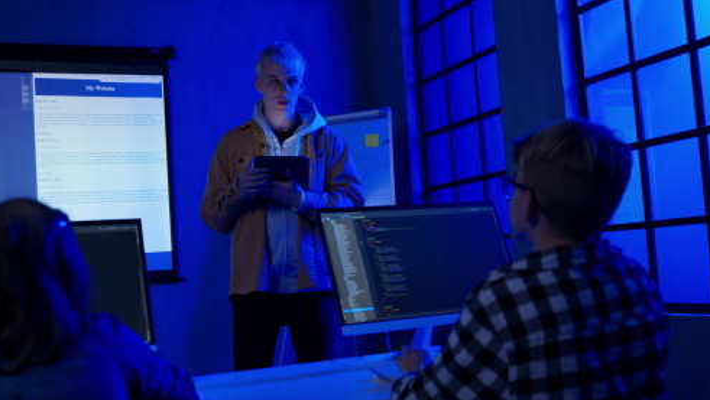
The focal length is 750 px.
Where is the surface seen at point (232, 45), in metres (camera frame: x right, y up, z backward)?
(-0.78, 0.98, -4.74)

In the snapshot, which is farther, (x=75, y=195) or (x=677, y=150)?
(x=75, y=195)

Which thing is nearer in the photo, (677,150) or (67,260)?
(67,260)

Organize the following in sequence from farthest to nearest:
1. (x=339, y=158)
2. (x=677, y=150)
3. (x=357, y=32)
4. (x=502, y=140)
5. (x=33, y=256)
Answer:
(x=357, y=32), (x=502, y=140), (x=677, y=150), (x=339, y=158), (x=33, y=256)

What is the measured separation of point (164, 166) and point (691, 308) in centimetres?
295

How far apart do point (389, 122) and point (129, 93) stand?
1.56m

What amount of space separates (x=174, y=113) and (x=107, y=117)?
0.40 meters

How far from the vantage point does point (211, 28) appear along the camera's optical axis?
4.71m

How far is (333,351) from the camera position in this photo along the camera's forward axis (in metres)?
2.40

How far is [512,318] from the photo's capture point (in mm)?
1134

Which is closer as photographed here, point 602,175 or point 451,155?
point 602,175

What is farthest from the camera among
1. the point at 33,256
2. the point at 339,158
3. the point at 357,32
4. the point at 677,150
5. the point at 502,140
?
the point at 357,32

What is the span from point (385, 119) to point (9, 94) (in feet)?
7.08

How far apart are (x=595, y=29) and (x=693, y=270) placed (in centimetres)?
117

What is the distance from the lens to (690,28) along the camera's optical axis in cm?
300

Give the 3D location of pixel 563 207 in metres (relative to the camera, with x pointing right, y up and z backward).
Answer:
(0.34, -0.01, -1.23)

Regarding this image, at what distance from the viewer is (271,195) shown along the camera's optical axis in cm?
235

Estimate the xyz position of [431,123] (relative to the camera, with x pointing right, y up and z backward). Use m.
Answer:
(0.48, 0.48, -4.71)

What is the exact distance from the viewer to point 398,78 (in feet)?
15.8

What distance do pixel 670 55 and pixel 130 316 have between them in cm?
242

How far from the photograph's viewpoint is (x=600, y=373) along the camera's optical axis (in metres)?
1.14

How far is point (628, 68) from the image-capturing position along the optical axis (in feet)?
10.8

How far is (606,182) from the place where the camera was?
1.23 m
